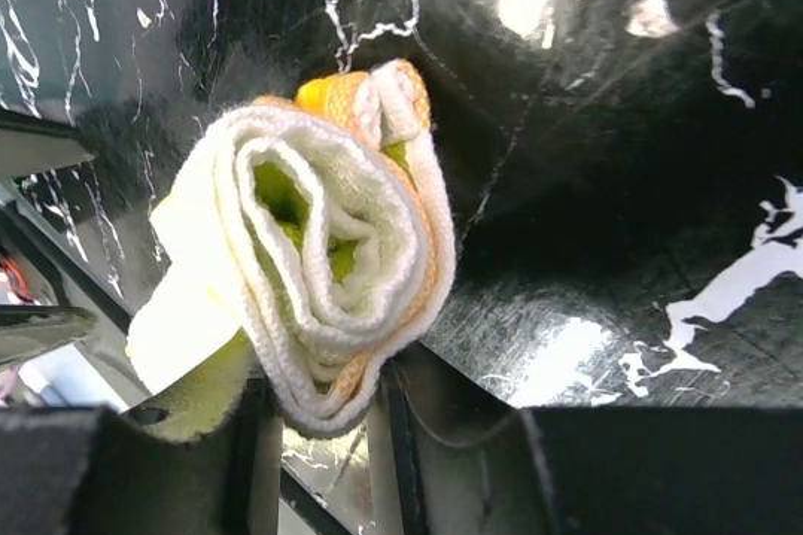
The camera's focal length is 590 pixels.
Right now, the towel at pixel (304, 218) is 5.3 centimeters from the gripper tips.
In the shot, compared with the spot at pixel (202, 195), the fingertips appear lower.
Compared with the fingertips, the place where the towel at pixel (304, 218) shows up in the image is higher.
